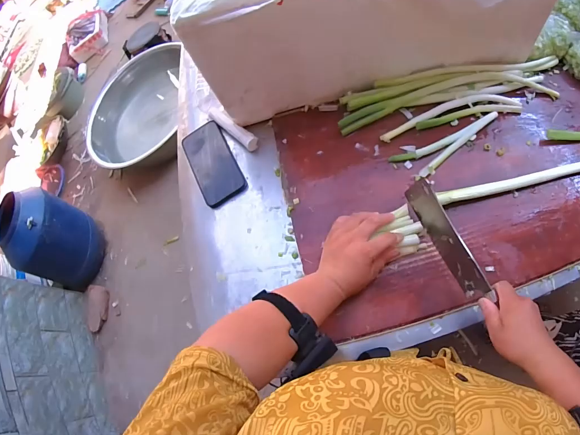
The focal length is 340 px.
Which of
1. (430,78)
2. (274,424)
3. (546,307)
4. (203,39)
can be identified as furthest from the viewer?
(546,307)

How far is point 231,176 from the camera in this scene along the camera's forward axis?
579mm

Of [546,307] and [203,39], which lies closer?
[203,39]

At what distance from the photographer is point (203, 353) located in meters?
0.285

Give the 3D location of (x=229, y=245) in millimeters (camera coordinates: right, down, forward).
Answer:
(-98, 44, 542)

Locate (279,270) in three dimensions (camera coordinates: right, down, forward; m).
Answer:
(-0.017, 0.080, 0.519)

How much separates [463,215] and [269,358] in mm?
355

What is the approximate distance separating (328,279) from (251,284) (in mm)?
145

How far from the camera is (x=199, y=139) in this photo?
24.43 inches

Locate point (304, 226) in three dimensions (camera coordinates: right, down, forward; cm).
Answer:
(2.3, 1.4, 52.4)

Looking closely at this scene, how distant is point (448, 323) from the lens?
1.446ft

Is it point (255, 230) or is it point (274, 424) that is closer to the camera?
point (274, 424)

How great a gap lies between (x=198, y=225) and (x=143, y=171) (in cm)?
126.6

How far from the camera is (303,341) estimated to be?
0.371 m

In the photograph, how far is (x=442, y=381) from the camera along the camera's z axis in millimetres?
217

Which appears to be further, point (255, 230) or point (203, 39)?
point (255, 230)

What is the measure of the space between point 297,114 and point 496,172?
358mm

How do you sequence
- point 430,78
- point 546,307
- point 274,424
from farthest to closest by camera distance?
1. point 546,307
2. point 430,78
3. point 274,424

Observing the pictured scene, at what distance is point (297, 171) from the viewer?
0.555 m

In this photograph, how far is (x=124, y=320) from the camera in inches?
54.80

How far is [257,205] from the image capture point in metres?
0.559

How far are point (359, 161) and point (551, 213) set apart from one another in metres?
0.333

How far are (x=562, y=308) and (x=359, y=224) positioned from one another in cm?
115.5
